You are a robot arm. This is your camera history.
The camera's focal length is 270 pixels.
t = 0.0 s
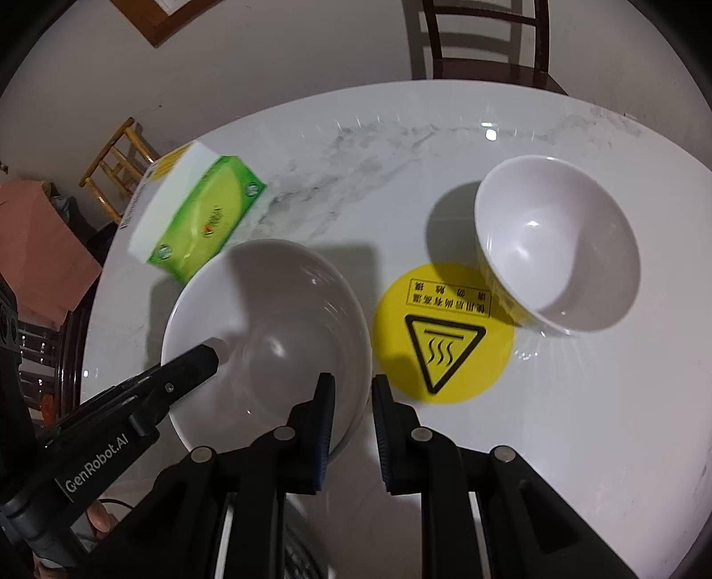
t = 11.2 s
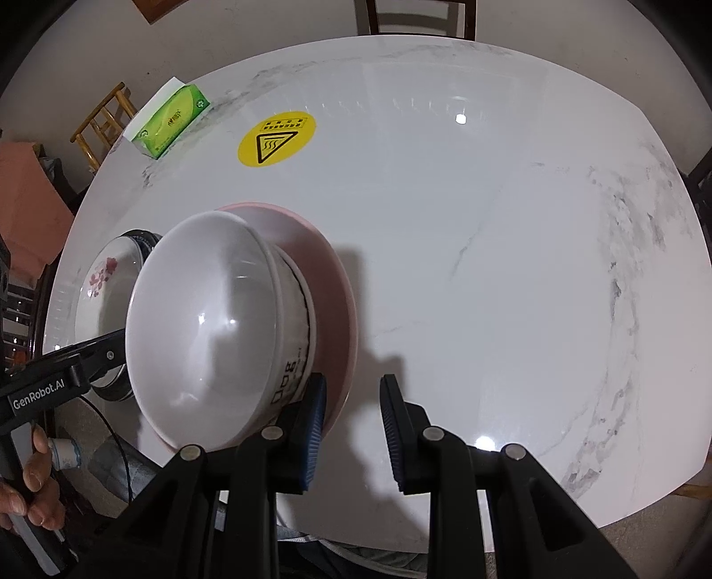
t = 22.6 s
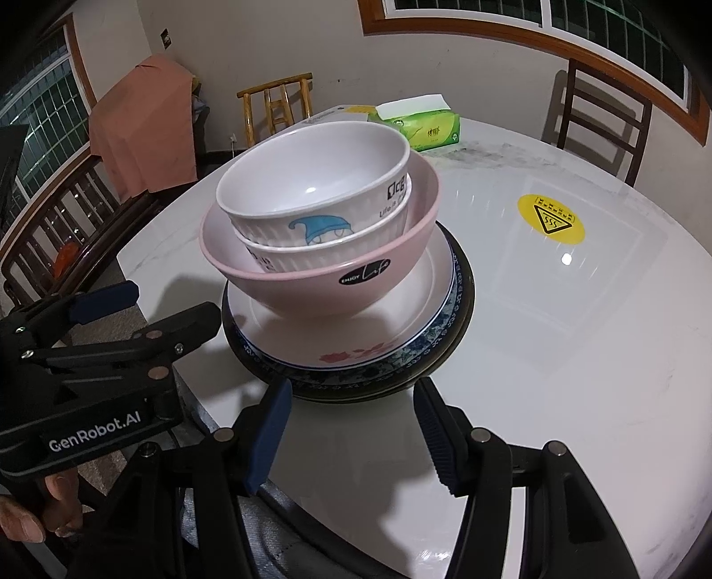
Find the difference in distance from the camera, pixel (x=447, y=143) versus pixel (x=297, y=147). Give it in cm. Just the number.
19.9
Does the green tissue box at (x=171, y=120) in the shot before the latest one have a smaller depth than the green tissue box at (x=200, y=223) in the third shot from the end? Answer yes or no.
no
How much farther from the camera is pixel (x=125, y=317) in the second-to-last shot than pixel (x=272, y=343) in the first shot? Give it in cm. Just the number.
6.9
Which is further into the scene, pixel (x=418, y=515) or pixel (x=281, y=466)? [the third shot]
pixel (x=281, y=466)
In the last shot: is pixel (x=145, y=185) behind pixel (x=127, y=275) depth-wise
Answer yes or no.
yes
